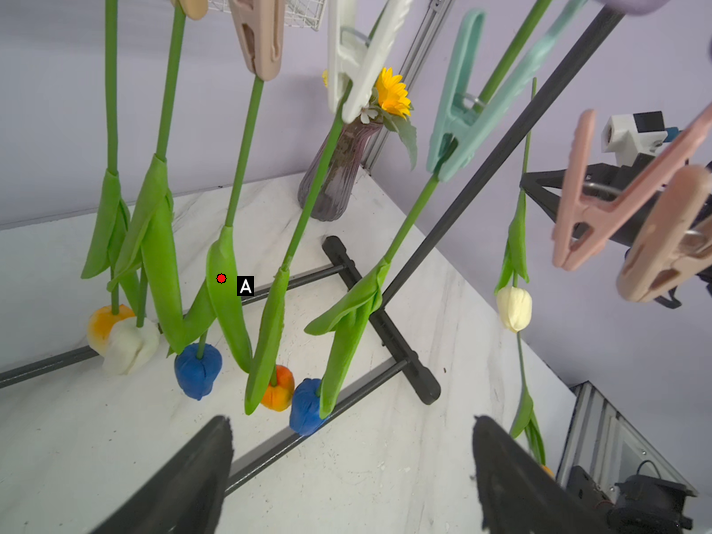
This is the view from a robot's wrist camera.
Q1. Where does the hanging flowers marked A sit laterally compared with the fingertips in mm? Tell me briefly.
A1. Probably 96 millimeters left.

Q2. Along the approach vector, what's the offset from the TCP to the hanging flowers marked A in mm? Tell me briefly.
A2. Approx. 125 millimeters.

